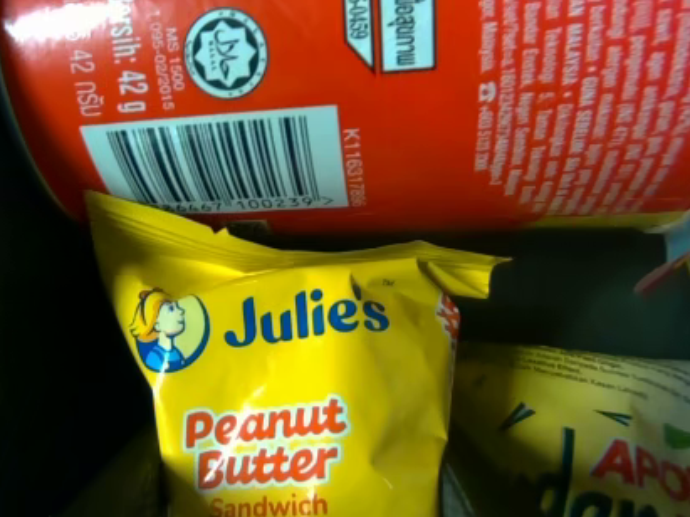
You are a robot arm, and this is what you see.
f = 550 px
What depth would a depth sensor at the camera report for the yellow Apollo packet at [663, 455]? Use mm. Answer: 98 millimeters
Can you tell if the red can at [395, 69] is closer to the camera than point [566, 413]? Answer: yes
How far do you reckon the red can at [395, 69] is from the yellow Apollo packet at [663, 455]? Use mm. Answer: 81 millimeters
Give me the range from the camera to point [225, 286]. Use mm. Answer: 74 millimeters
